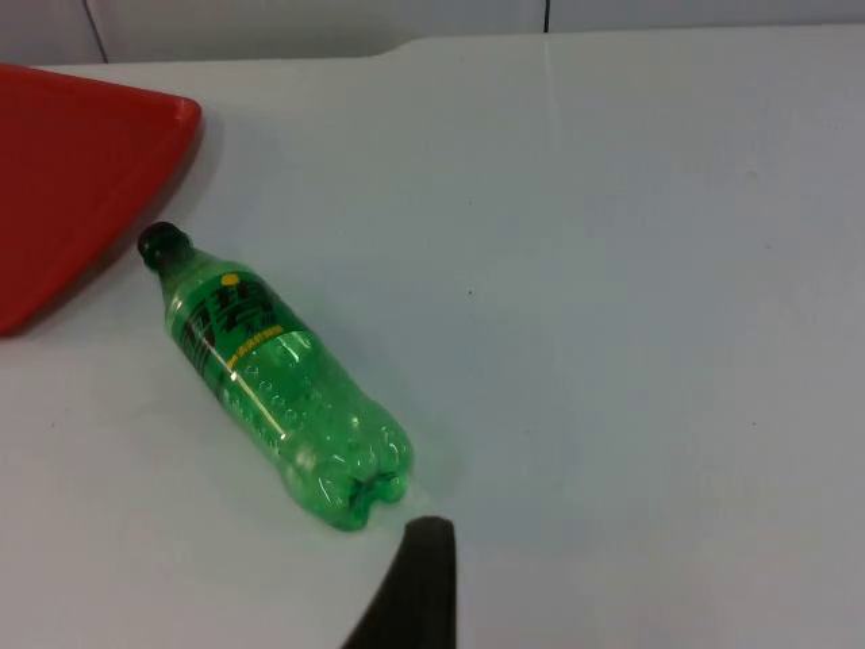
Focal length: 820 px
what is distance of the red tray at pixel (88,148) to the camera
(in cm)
63.5 centimetres.

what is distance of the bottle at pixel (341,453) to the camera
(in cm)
40.8 centimetres.

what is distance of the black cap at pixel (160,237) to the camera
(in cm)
52.0 centimetres.

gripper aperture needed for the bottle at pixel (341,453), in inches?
2.4 inches.

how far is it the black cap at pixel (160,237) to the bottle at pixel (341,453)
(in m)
0.208 metres.

